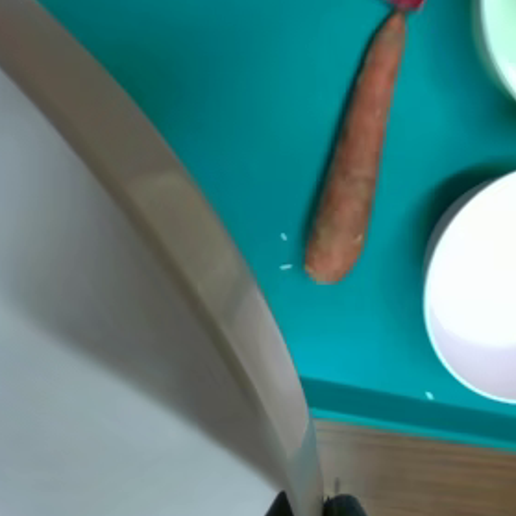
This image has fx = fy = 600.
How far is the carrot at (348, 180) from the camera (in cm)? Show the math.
True span ≈ 12.3 cm
Opposite edges: (326, 281), (384, 21)
Apparent span = sqrt((384 - 326)^2 + (281 - 21)^2) = 266 px
Distance from the camera = focal length * true span / apparent span = 600 * 12.3 / 266 = 27.7 cm
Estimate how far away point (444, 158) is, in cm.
30.6
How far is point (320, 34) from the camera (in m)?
0.282
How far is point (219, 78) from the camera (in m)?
0.283
